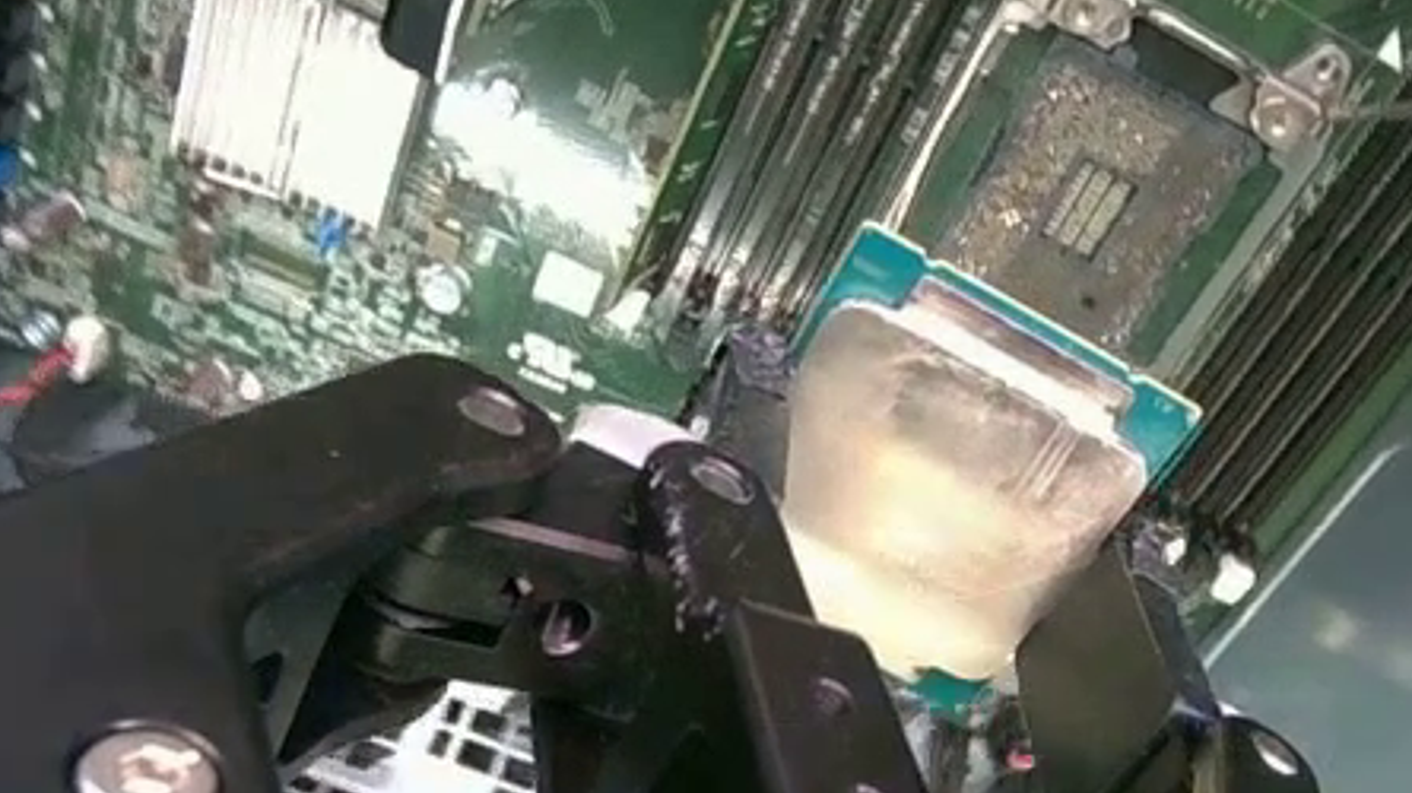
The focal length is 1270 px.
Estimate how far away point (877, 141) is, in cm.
26.3
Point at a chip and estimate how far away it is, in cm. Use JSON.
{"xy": [953, 480], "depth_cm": 14.4}
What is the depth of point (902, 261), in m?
0.134
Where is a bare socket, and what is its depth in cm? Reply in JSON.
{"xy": [1108, 191], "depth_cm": 26.6}
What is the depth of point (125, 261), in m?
0.284
